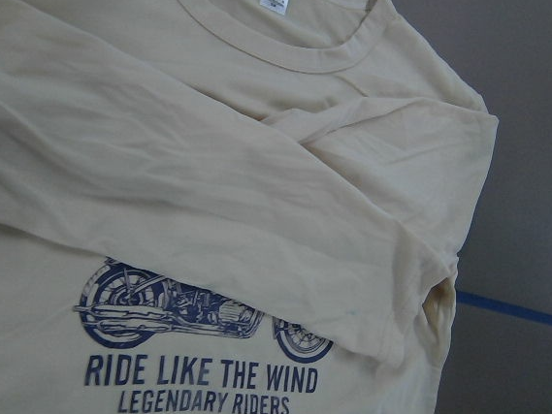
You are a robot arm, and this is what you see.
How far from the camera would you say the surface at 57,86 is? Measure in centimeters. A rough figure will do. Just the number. 25
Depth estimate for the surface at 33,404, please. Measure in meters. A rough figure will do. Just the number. 0.23
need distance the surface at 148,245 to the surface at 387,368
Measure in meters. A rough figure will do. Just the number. 0.20
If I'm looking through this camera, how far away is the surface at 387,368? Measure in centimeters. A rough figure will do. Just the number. 34
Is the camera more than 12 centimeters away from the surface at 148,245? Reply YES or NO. YES
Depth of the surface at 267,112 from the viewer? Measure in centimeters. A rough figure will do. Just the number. 31
